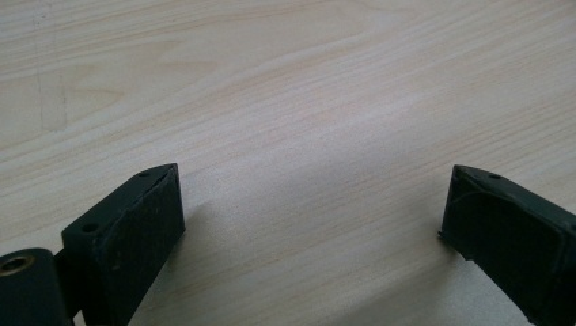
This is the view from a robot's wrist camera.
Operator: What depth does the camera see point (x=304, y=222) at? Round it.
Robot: About 10cm
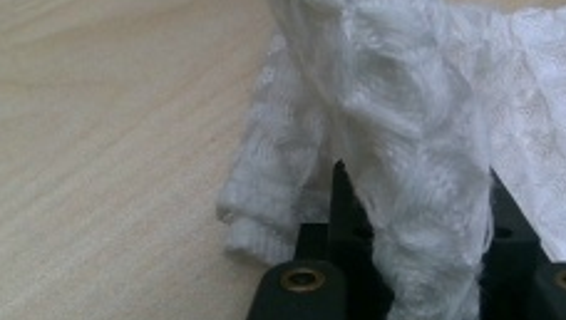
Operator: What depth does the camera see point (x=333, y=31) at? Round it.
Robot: About 7cm
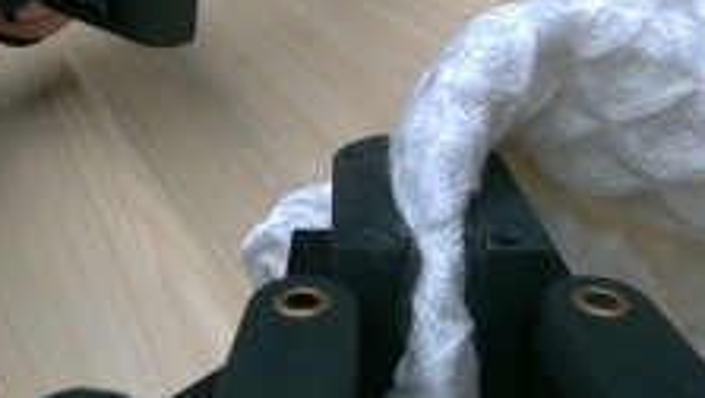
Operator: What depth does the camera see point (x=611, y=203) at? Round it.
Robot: About 12cm
